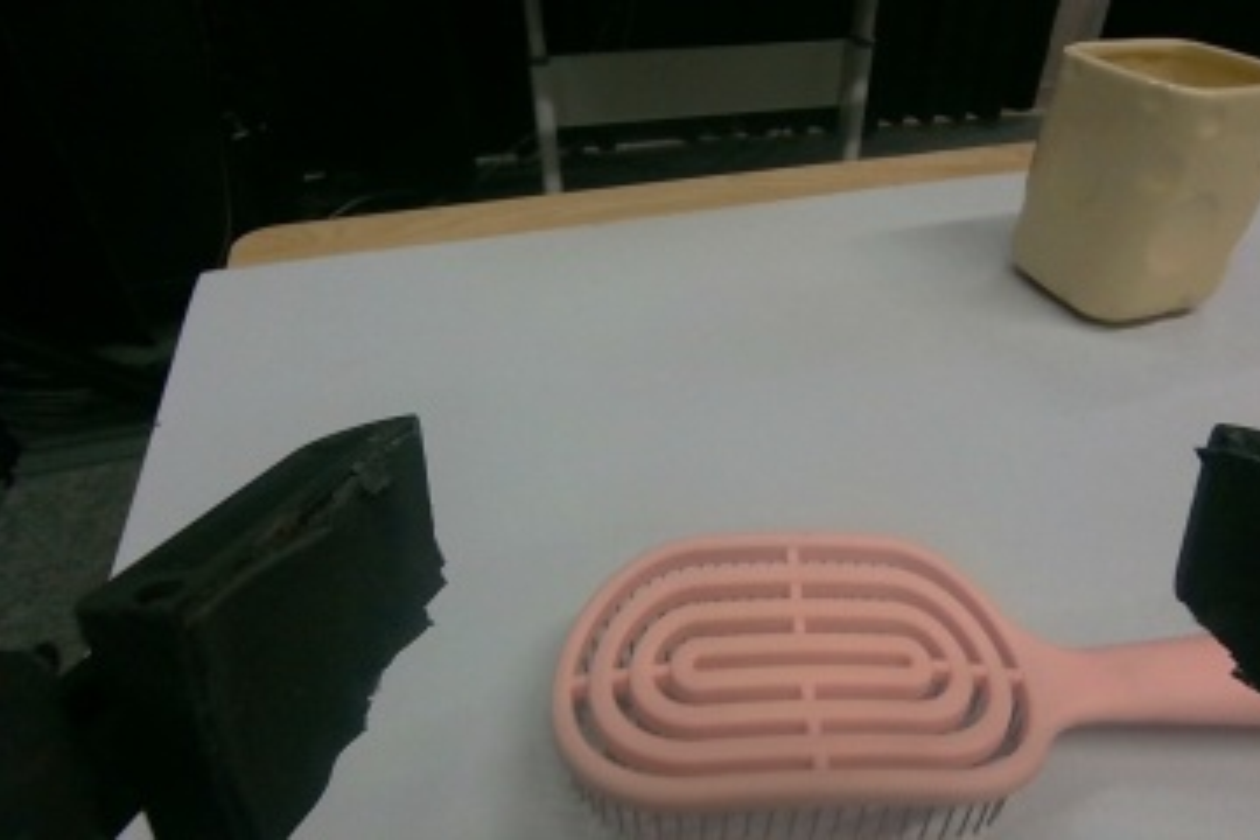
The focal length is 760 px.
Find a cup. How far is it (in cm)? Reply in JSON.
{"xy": [1174, 113], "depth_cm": 30.4}
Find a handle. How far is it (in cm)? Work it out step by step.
Location: (1149, 684)
Endpoints: (1174, 638), (1174, 722)
Apparent span = 722 − 638 = 84 px
Physical span ≈ 2.1 cm
Distance = focal length × physical span ÷ apparent span = 760 × 2.1 ÷ 84 = 19.0 cm
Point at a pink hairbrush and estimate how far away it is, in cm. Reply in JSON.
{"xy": [803, 691], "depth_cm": 17.4}
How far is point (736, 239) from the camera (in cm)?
43.0
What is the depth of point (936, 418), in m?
0.309
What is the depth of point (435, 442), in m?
0.284
